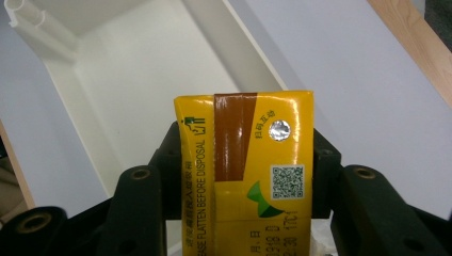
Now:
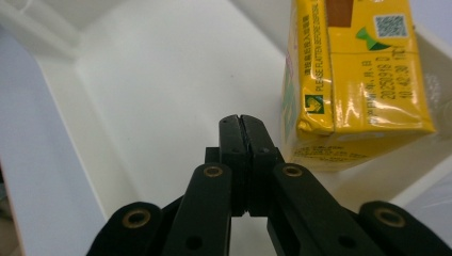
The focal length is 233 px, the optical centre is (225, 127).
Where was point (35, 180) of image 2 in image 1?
[41, 157]
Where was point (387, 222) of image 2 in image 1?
on the gripper
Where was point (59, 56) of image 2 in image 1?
[61, 59]
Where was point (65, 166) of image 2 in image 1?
[67, 149]
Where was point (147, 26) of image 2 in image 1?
[137, 43]
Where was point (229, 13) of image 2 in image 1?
[202, 45]
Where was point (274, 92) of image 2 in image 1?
hidden
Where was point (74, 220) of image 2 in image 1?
[75, 188]
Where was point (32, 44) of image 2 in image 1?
[42, 51]
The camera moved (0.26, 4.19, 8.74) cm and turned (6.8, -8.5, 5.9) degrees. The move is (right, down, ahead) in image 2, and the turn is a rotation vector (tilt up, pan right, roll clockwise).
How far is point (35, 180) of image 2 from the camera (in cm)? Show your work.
In image 1: (41, 157)
Lens distortion: small
With the camera's turn undone = (41, 157) rotated by (-6.8, 8.5, -5.9) degrees = (93, 197)
Parallax in x = 93 - 35 = 58 px
Pixels from centre = 93 - 225 = -132 px
Depth = (focal length · move right - pixels from centre · move ahead) / parallax = (233 · 0.26 - (-132) · 8.74) / 58 = (60.58 - (-1153.68)) / 58 = 1214.26 / 58 = 20.9 cm
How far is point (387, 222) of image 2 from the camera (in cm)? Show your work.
In image 1: it moves with the camera, so can't triangulate
Depth by eye ≈ 5.6 cm
